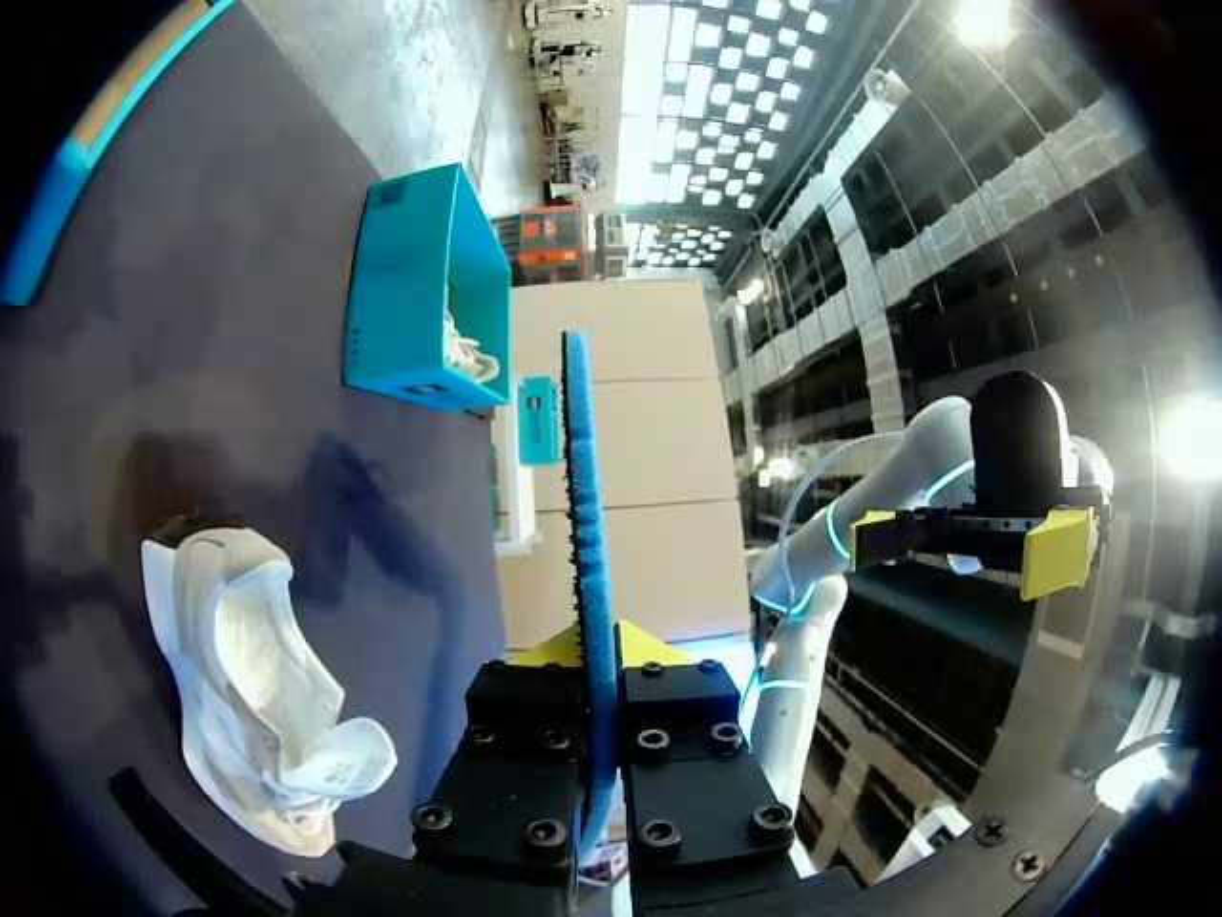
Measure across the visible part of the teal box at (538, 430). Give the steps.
Actual size ≈ 40.6 cm
Edge pixels: (537, 377), (540, 464)
Apparent size = √((540 − 537)² + (464 − 377)²) = 87 px
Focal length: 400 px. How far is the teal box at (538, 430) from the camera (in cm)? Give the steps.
Distance from the camera = focal length × actual size / apparent size = 400 × 40.6 / 87 = 186.7 cm
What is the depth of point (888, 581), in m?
4.145
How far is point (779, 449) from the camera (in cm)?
686.6
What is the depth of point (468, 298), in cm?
75.2
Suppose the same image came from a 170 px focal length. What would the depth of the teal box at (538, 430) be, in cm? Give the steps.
Distance from the camera = focal length × actual size / apparent size = 170 × 40.6 / 87 = 79.3 cm
